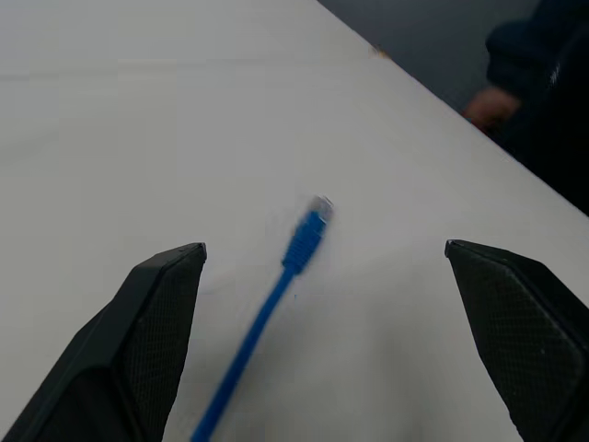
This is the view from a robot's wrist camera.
the surface at (163, 315) depth (from camera) = 2.8 inches
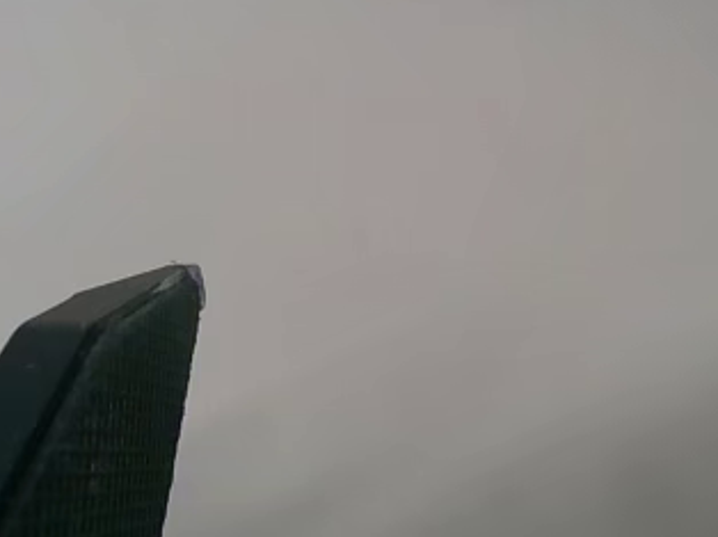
the surface at (689, 513) depth (from camera) = 5.7 inches
